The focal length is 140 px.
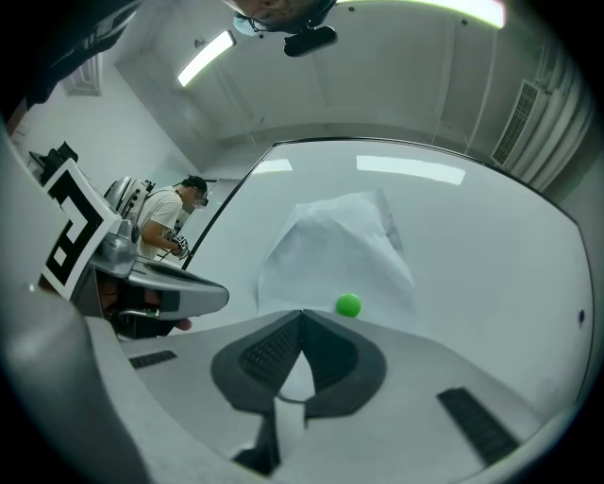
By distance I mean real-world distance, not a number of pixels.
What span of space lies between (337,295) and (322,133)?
2417mm

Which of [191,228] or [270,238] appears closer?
[270,238]

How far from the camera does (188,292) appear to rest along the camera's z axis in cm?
9.9

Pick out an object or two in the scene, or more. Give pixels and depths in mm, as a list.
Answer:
- magnet (348, 304): 152 mm

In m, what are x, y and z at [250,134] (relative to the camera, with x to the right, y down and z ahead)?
(-0.980, -2.013, 2.314)

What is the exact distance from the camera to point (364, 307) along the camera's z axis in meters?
0.152

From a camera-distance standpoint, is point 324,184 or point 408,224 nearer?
point 408,224

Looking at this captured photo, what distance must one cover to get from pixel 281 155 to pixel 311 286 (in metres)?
0.382

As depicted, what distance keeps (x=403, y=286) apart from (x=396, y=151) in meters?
0.302

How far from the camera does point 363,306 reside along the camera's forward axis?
0.503ft

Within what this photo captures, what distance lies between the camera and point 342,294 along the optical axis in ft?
0.551

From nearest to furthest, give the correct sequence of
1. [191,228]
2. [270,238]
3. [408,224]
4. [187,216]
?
[408,224] < [270,238] < [191,228] < [187,216]

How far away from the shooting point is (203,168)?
2788 millimetres

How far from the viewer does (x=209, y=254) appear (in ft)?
0.916

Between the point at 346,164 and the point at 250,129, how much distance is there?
293.9cm

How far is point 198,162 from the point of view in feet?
8.643

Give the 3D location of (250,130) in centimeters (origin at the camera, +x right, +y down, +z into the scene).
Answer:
(-97.1, -206.7, 226.6)

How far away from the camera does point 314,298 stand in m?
0.175
